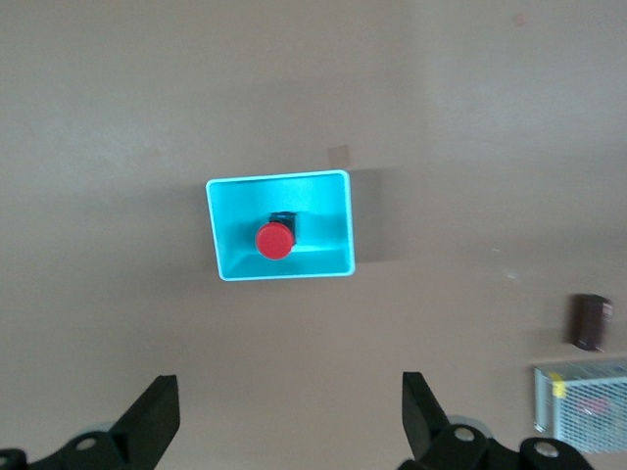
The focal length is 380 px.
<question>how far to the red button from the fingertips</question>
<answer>About 23.0 cm</answer>
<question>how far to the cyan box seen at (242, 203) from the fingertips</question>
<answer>About 32.4 cm</answer>
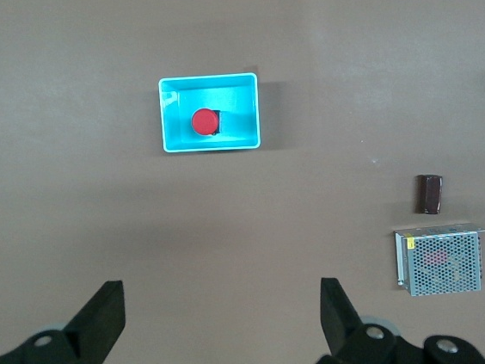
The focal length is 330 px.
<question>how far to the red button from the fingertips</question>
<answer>About 34.1 cm</answer>
